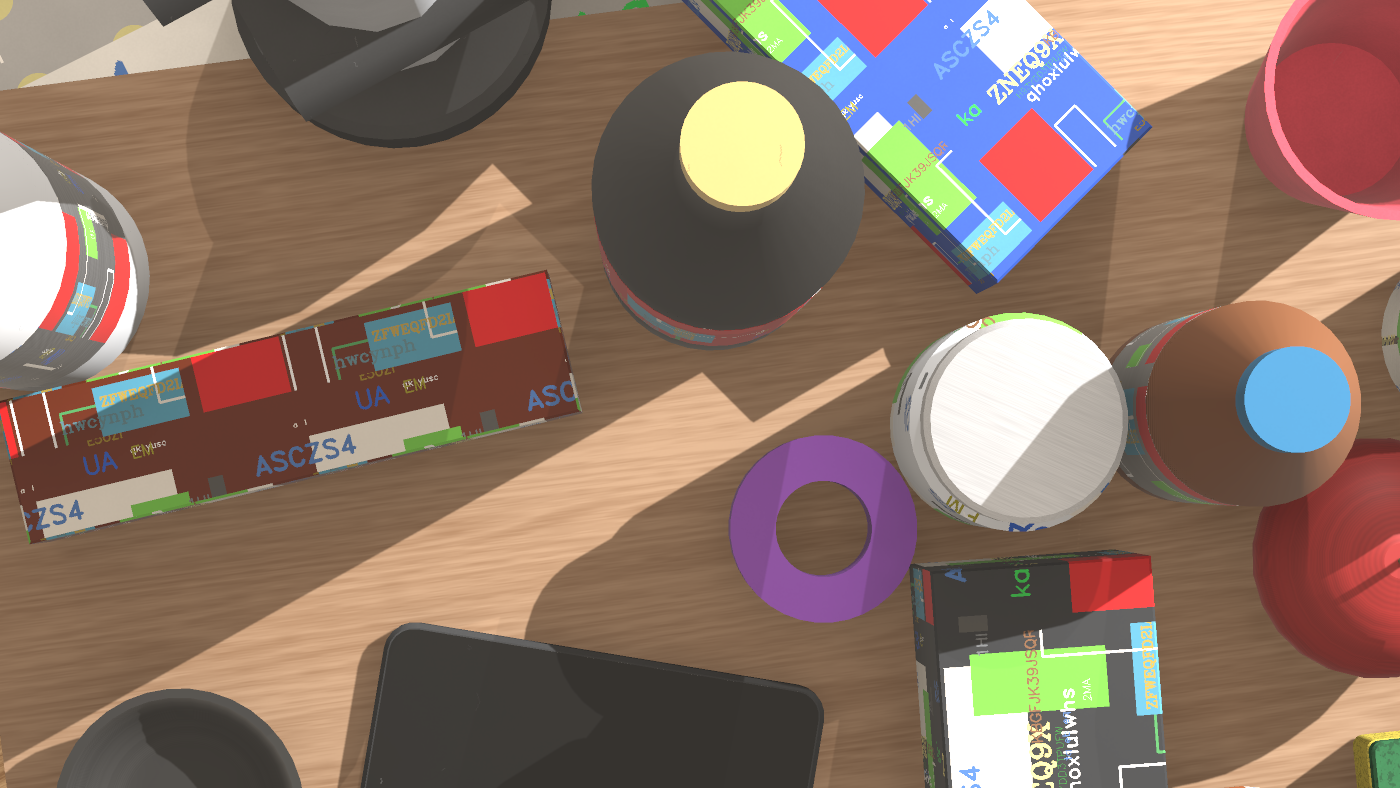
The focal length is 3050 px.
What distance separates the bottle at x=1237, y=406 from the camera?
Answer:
86.6 centimetres
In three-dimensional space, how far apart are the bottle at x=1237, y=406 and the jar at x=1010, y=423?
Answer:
8.8 centimetres
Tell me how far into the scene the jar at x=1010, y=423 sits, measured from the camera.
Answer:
93.3 centimetres
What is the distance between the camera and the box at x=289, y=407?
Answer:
99.1 centimetres
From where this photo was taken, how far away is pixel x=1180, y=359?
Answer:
90.4 centimetres
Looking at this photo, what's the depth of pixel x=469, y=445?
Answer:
102.8 centimetres
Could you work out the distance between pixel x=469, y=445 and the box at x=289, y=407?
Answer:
6.8 centimetres
